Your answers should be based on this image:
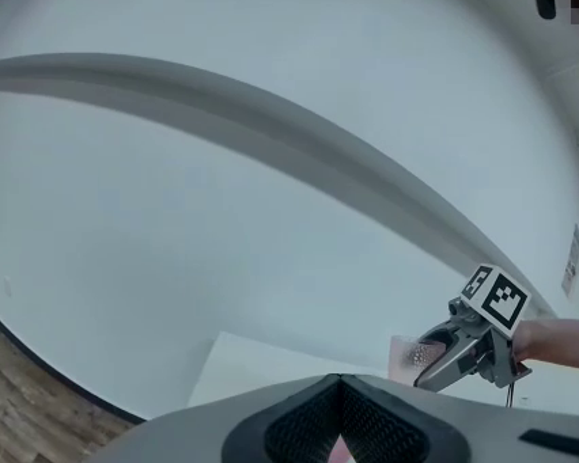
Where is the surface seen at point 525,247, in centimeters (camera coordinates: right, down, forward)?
(114.6, 1.3, 60.0)

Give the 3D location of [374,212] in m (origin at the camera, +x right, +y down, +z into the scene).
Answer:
(0.311, -0.080, 0.725)

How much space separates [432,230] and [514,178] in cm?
51.7

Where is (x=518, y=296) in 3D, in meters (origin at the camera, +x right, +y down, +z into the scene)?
(0.259, 0.063, 0.134)

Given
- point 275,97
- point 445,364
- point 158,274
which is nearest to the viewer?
point 445,364

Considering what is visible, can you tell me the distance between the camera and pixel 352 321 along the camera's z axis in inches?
27.98

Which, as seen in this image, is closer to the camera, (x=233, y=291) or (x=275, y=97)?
(x=275, y=97)

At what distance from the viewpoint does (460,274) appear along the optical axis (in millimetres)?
732

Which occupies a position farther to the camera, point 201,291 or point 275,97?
point 201,291

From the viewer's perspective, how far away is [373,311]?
28.13 inches

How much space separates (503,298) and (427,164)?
1.877 feet

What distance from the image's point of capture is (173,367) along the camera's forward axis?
68.8 centimetres

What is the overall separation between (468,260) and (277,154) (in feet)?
3.154

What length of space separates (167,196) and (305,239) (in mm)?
499

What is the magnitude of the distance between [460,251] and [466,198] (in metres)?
0.298

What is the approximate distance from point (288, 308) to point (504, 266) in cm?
110.6

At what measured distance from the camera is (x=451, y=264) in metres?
0.731

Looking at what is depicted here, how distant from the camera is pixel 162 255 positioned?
27.49 inches

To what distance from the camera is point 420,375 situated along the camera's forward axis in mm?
169

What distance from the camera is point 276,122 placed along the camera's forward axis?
2.344 ft

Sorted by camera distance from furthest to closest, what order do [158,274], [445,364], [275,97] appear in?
[158,274] → [275,97] → [445,364]

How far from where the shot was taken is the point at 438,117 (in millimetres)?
588
